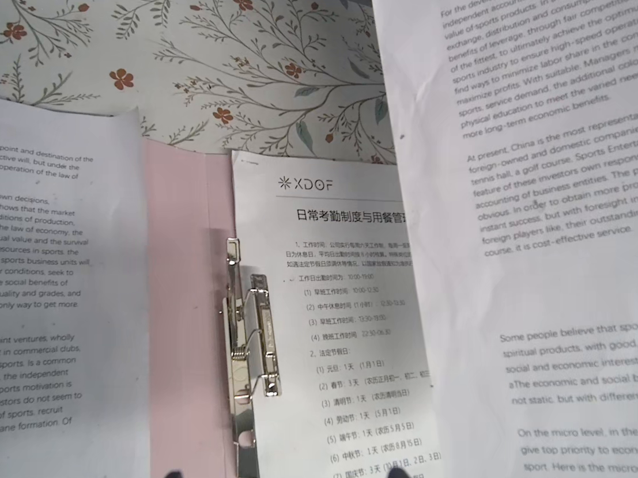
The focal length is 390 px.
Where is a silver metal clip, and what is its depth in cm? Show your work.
Location: (243, 383)
Opposite edges: (226, 359), (277, 355)
Size in the image = sqrt((277 - 226)^2 + (359 - 355)^2) = 51 px
Physical size: about 3.1 cm
Distance = focal length * physical size / size in the image = 390 * 3.1 / 51 = 23.7 cm
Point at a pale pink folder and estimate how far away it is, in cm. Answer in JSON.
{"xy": [189, 179], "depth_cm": 26.6}
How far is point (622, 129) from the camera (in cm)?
15.2
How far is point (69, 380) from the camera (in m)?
0.202
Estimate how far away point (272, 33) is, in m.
0.353
